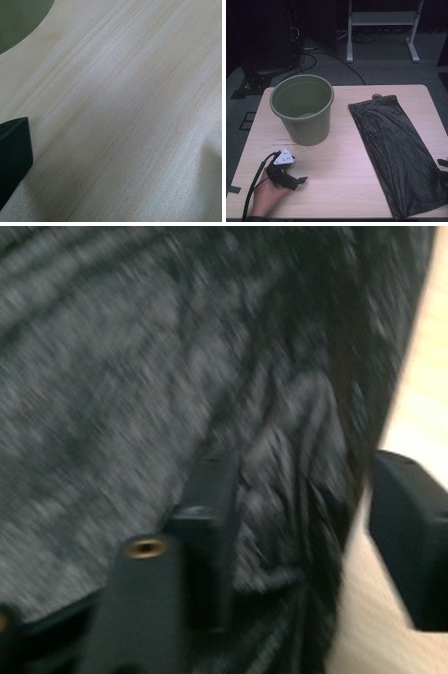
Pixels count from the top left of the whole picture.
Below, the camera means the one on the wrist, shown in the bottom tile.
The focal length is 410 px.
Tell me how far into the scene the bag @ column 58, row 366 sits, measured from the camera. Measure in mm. Around 204 mm
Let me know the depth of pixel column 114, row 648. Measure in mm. Around 50 mm
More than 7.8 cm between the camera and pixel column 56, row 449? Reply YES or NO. YES
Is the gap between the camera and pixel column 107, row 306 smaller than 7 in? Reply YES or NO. NO
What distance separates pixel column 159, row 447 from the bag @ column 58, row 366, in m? Around 0.06 m
